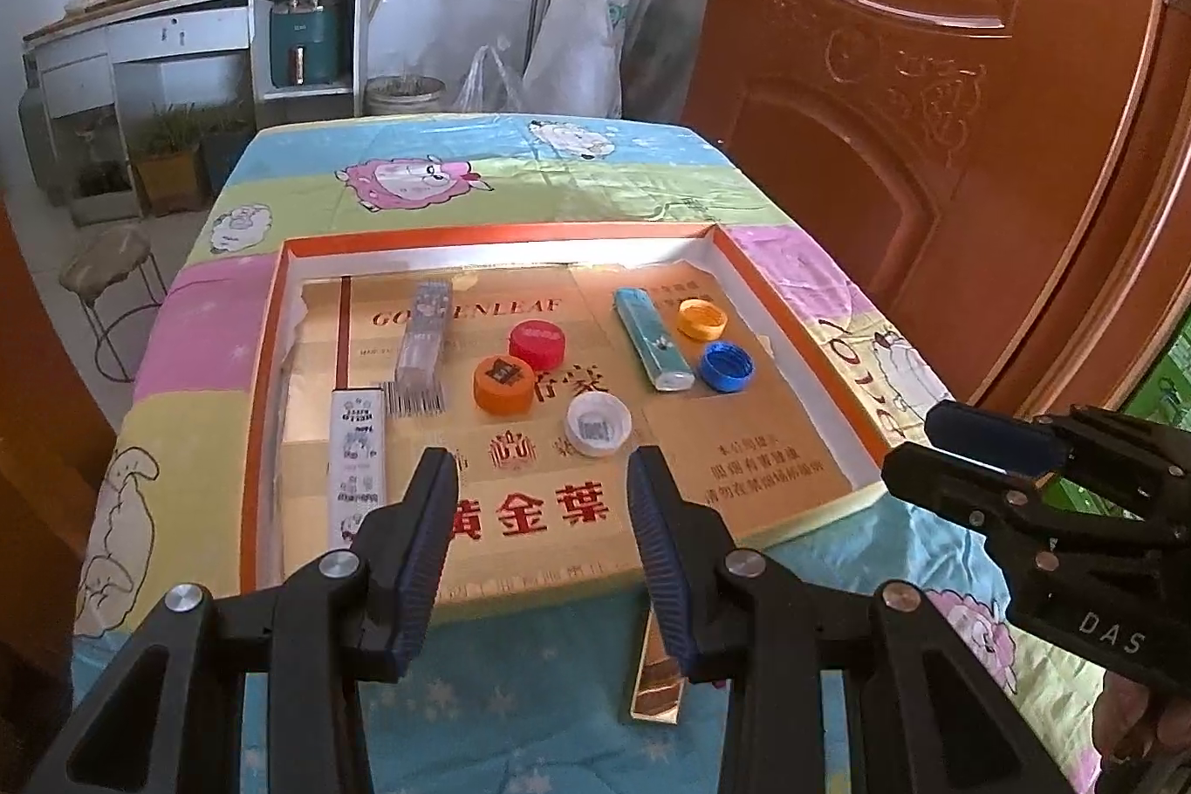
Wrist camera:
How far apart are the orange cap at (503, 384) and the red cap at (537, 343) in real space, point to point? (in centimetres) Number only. 3.7
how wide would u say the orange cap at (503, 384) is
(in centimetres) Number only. 3.0
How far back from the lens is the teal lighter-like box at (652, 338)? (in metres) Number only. 0.297
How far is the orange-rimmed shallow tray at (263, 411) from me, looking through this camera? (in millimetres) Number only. 219
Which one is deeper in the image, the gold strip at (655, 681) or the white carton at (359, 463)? white carton
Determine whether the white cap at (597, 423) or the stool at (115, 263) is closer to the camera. white cap
